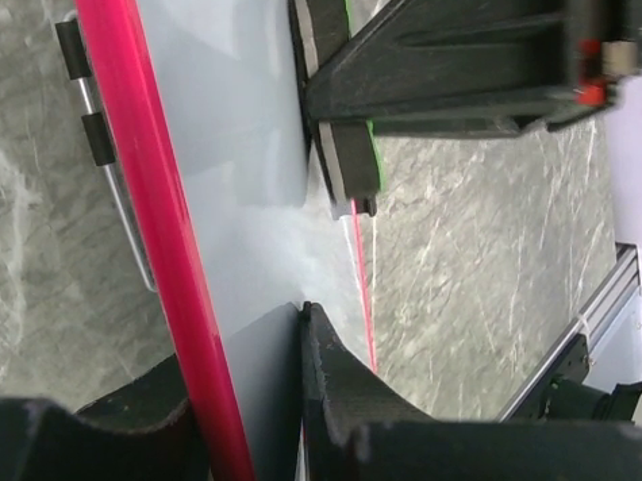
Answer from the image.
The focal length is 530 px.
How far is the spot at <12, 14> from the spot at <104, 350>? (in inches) 7.0 inches
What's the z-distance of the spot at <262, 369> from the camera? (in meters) 0.107 meters
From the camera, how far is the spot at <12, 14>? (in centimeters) 24.1 centimeters
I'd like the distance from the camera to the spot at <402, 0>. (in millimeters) 173 millimeters
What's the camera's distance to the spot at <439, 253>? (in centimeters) 48.6 centimeters
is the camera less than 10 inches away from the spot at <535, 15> yes
